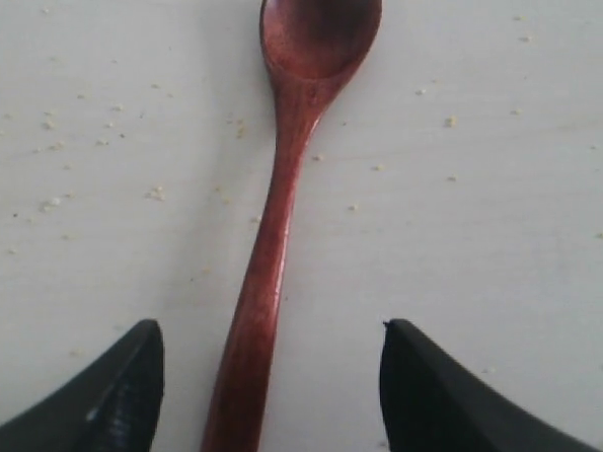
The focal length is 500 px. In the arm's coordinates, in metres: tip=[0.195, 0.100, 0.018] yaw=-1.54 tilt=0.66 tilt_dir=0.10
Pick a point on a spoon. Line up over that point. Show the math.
Spoon: at (315, 41)
Going straight down, the gripper lands at: (277, 359)
Error right in the picture ≈ 0.013 m
Error up in the picture ≈ 0.112 m
Picture right, in the arm's axes = (cos(yaw), sin(yaw)) = (cos(-1.54), sin(-1.54)) = (0.031, -1.000)
Picture up, in the arm's axes = (-sin(yaw), cos(yaw)) = (1.000, 0.031)
Move = error right * picture right + error up * picture up = 0.013 * (0.031, -1.000) + 0.112 * (1.000, 0.031) = (0.112, -0.010) m
Target = tip + move = (0.195, 0.100) + (0.112, -0.010) = (0.307, 0.090) m
Length of the move = sqrt(0.112^2 + (-0.010)^2) = 0.112 m
Lined up to begin with (within 0.02 m)? 0.112 >= 0.02, so no
